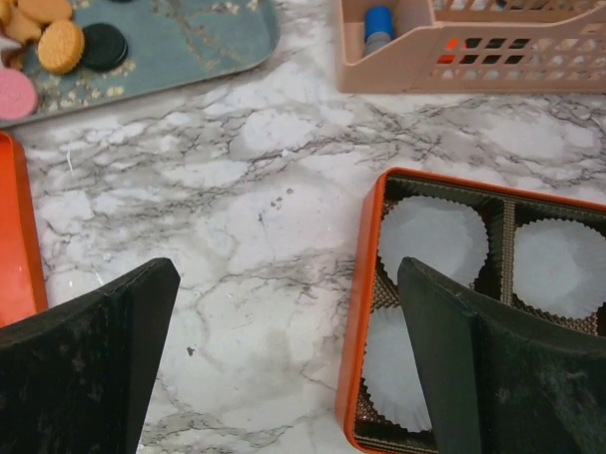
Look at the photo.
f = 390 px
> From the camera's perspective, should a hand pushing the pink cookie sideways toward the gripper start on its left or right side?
left
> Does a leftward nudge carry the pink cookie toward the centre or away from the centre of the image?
away from the centre
